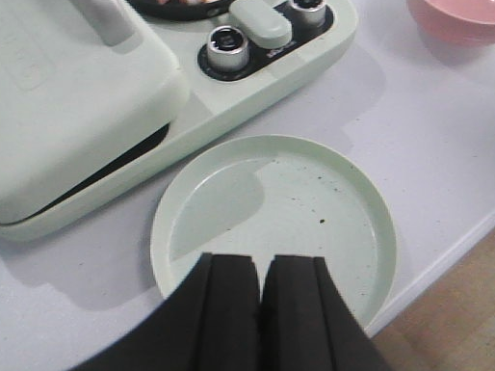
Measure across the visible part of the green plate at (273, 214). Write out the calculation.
True size ≈ 18.5 cm
Opposite edges: (158, 207), (395, 240)
Size in pixels = √((395 - 158)² + (240 - 207)²) = 239 px
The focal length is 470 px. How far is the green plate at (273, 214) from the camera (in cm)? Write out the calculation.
Depth = focal length × true size / size in pixels = 470 × 18.5 / 239 = 36.4 cm
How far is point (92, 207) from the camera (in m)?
0.350
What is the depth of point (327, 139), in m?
0.429
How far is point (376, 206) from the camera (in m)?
0.378
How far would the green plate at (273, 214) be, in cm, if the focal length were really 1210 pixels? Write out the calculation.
Depth = focal length × true size / size in pixels = 1210 × 18.5 / 239 = 93.7 cm
